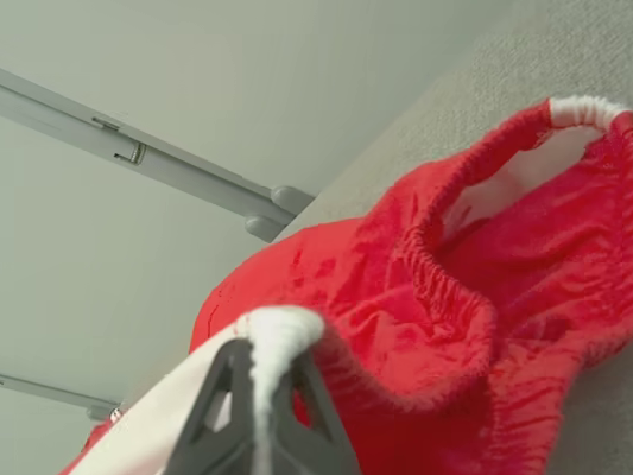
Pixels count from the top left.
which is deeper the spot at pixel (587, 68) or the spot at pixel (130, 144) spot at pixel (130, 144)
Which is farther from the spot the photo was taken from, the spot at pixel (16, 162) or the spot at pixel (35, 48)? spot at pixel (16, 162)
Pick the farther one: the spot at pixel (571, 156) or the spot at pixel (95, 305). spot at pixel (95, 305)
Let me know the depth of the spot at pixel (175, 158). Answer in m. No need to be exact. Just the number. 0.76
